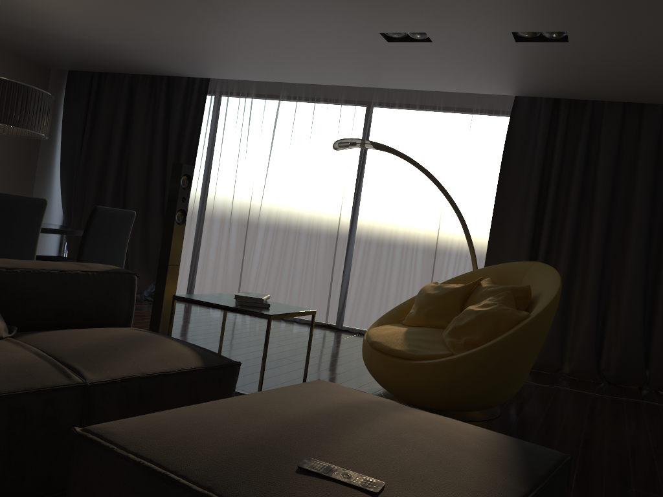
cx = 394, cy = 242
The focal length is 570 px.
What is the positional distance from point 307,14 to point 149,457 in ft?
11.1

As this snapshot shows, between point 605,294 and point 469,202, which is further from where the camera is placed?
point 469,202

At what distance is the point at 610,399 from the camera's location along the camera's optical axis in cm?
455

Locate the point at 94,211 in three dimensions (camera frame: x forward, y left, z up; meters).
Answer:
(3.85, 2.02, 0.21)

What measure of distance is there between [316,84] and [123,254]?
3.04m

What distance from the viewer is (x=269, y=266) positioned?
6.36m

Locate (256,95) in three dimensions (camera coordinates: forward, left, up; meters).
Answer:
(6.51, 1.58, 1.69)

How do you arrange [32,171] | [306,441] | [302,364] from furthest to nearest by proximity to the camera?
[32,171] → [302,364] → [306,441]

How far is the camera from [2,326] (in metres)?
2.06

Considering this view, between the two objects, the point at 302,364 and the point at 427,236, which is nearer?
the point at 302,364

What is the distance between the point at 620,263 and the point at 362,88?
3.19 meters

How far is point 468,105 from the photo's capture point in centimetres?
586

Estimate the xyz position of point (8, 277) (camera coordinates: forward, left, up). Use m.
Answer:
(2.36, 1.60, -0.15)

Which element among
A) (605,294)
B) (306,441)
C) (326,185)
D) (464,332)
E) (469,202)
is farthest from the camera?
(326,185)

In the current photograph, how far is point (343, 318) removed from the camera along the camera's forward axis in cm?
609

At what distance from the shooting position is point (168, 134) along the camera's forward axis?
666cm

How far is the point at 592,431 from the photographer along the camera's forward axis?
3.54m

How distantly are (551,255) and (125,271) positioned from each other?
373 cm

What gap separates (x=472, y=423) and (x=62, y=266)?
233cm

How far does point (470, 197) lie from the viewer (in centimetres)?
579

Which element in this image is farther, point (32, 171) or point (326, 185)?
point (32, 171)

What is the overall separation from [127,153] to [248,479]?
252 inches

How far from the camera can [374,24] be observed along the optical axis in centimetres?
400
